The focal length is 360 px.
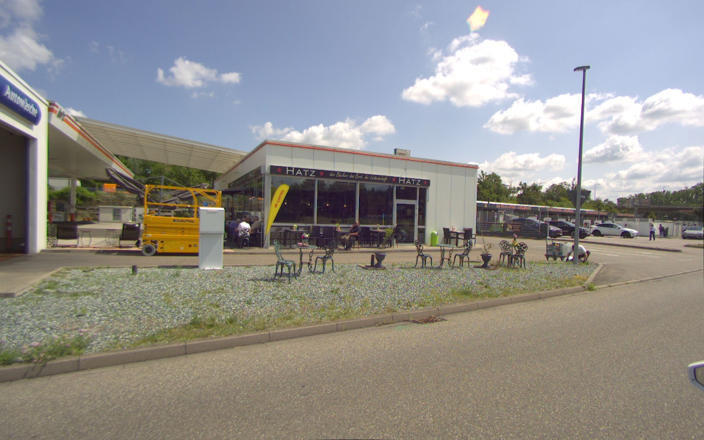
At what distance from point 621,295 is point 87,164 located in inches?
1401

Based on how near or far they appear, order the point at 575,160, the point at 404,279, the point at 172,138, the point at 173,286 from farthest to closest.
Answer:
the point at 172,138, the point at 575,160, the point at 404,279, the point at 173,286

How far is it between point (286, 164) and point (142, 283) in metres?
9.64

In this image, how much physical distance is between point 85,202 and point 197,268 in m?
47.1

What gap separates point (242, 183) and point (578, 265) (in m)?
16.5

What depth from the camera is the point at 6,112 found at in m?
8.64

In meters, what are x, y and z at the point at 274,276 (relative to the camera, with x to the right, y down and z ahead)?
(-1.76, 1.14, 7.98)

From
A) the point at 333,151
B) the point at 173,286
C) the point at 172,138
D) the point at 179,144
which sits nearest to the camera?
the point at 173,286

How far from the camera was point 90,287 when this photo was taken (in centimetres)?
616

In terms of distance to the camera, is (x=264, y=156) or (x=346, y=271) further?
(x=264, y=156)

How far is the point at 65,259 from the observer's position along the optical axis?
929cm

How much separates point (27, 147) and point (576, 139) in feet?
59.7

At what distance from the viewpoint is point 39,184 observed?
1090 cm

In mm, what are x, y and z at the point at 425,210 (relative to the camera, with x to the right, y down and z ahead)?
(3783, -605, 19198)

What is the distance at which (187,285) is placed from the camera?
22.4 ft

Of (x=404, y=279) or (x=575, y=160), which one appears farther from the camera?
(x=575, y=160)

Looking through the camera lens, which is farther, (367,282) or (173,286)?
(367,282)

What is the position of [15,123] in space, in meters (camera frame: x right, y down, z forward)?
(-8.68, -2.45, 9.26)

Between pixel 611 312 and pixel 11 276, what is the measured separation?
1120cm

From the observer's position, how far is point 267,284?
7341 mm

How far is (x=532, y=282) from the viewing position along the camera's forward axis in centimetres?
879

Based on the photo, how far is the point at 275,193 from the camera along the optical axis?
14918 mm

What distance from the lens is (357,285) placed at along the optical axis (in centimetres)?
762
